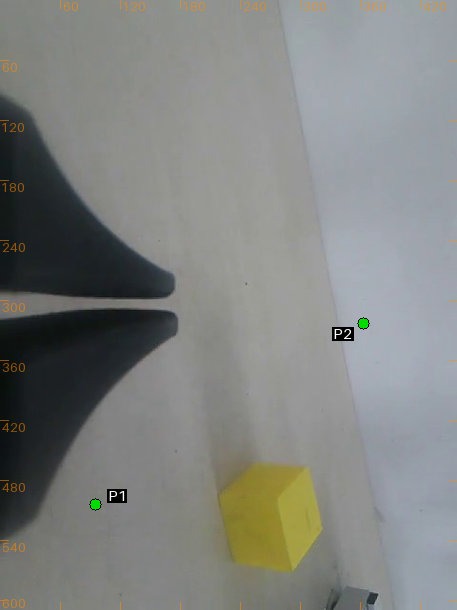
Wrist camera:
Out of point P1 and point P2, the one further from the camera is point P2.
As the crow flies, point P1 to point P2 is 45.0 centimetres.
